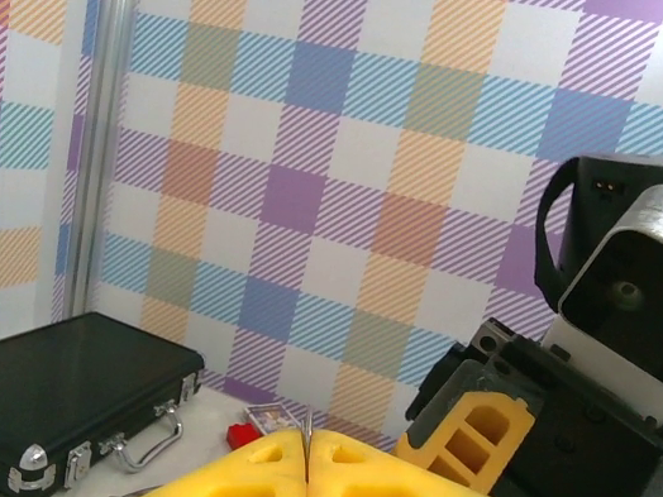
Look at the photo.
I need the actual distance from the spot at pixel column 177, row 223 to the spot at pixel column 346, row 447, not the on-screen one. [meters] I get 0.762 meters.
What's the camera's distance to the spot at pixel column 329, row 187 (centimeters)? Approximately 73.2 centimeters.
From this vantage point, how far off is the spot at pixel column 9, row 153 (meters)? The camera is 0.657 meters from the spot at pixel column 9, row 153.
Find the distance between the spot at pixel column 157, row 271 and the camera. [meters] Its depth is about 0.815 meters.
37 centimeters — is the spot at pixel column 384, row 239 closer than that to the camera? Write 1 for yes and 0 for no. 0
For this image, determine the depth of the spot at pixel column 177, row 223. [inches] Estimated at 31.4 inches.
